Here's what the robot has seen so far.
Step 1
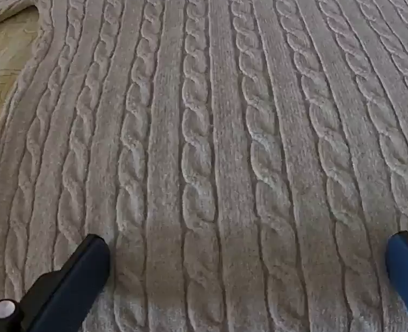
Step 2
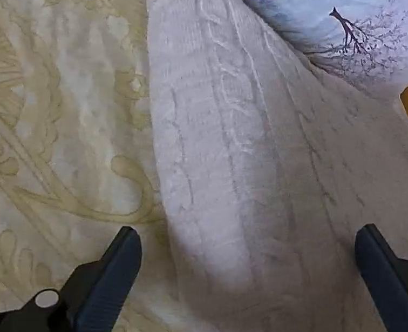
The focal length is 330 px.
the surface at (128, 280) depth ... 10.7 centimeters.
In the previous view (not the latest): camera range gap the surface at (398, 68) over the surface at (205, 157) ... 2.0 centimeters.
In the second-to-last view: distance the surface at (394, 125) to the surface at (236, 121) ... 7.2 centimeters.
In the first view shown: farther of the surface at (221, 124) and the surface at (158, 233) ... The surface at (221, 124).
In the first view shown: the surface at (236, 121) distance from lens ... 13.9 centimeters.
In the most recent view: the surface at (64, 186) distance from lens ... 12.5 centimeters.
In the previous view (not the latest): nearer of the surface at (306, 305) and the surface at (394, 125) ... The surface at (306, 305).
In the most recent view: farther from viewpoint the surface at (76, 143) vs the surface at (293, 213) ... The surface at (76, 143).
